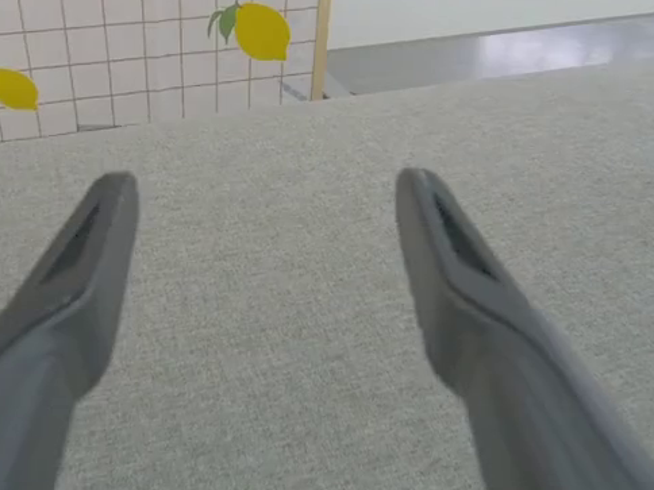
In this picture, how far from the camera is the spot at pixel (203, 149) (m)? Digits only.
=> 0.349
What distance separates the spot at pixel (173, 240) from the camera (m)? Digits only.
=> 0.279
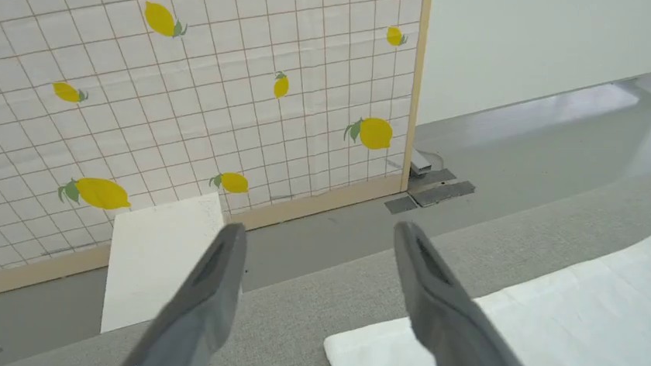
In this picture, how far from the camera is the spot at pixel (53, 252) (m)? Digits only.
=> 0.784
What distance separates the spot at pixel (611, 253) from the camera (m)? Digits only.
=> 0.376
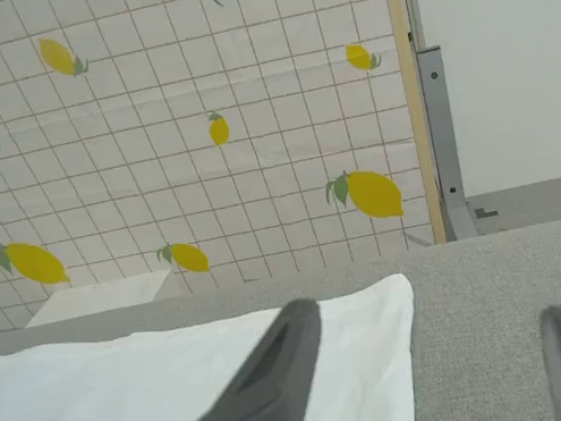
In this picture, how far from the camera is the spot at pixel (334, 34) (m)? Digits only.
=> 0.811
What distance separates the spot at pixel (441, 154) from the camera (m)? Digits only.
=> 1.000
